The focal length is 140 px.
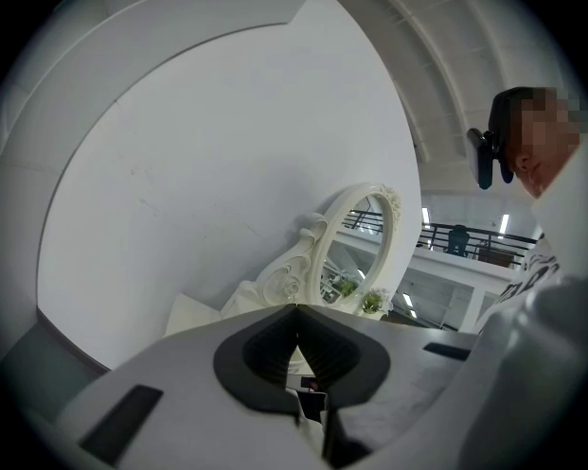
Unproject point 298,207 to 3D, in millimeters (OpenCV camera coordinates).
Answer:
(16, -94, 484)

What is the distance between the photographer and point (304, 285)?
455mm

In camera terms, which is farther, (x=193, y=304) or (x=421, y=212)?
(x=421, y=212)

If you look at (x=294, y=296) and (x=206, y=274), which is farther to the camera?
(x=294, y=296)

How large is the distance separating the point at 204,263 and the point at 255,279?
0.546ft

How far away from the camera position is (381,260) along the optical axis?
72.8 centimetres

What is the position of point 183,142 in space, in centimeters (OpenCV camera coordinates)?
(-30.2, -25.3, 29.2)

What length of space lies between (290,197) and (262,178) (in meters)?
0.108

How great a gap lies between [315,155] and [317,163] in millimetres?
29

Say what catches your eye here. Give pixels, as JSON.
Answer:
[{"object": "ornate white oval mirror", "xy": [352, 242]}]

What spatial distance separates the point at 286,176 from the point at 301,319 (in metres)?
0.433

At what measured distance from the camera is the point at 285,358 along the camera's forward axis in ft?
0.282

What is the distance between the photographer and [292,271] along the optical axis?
42.1 cm

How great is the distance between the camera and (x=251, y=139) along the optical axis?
37.6 cm

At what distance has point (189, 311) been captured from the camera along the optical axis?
0.290 meters

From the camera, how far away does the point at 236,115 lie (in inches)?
13.37

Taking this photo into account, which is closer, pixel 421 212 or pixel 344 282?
pixel 344 282

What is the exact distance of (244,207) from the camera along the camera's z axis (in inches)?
15.90
